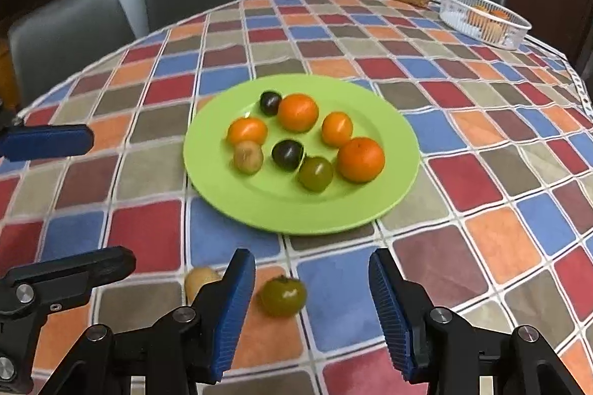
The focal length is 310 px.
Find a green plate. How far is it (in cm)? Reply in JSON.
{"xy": [269, 199], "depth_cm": 24.0}
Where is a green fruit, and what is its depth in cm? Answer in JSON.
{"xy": [283, 294], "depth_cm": 17.6}
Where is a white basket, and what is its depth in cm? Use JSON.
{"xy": [467, 13], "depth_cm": 60.3}
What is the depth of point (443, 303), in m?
0.20
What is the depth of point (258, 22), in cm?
55.5
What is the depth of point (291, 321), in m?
0.19
